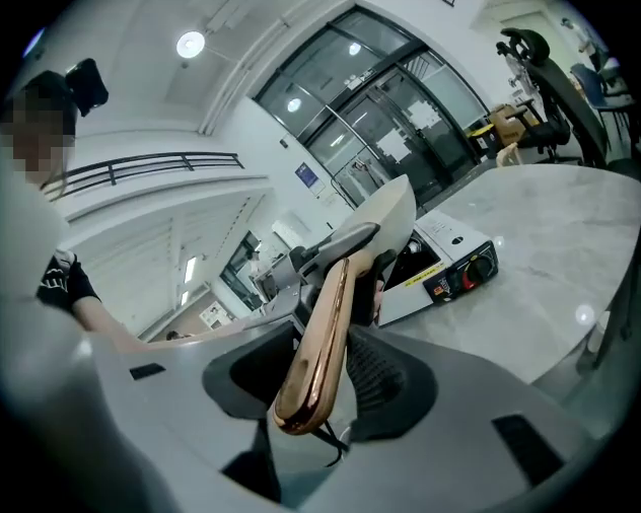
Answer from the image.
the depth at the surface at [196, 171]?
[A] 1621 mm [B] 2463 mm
[A] 1621 mm
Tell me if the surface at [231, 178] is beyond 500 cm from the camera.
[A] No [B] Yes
[A] No
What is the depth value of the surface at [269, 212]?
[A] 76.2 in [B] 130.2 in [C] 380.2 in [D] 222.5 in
[B] 130.2 in
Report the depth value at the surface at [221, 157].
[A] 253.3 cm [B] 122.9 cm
[A] 253.3 cm
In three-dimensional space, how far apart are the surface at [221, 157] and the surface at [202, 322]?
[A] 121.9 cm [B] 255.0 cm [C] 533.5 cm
[C] 533.5 cm
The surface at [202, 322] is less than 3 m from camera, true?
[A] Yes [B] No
[B] No
